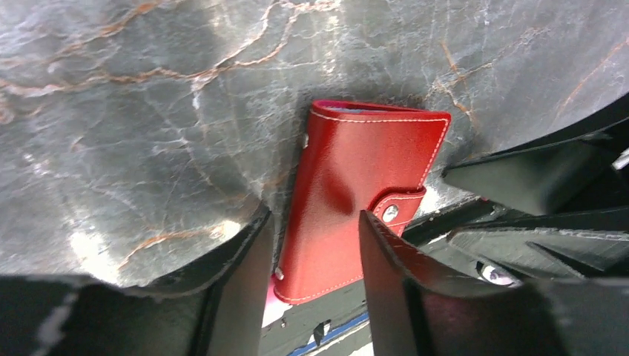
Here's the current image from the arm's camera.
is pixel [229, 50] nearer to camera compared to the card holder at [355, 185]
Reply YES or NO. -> YES
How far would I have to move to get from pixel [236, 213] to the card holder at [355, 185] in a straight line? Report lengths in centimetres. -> As the crow flies, pixel [236, 213] to the card holder at [355, 185] is 5.4 centimetres.
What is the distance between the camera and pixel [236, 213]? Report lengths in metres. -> In camera coordinates, pixel [236, 213] has a depth of 0.140 metres.
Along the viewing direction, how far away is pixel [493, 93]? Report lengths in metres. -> Looking through the camera, pixel [493, 93] is about 0.194 metres away.
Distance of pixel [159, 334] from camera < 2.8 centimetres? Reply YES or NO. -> NO
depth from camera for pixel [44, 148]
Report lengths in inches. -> From the lens, pixel [44, 148] is about 3.6 inches away.
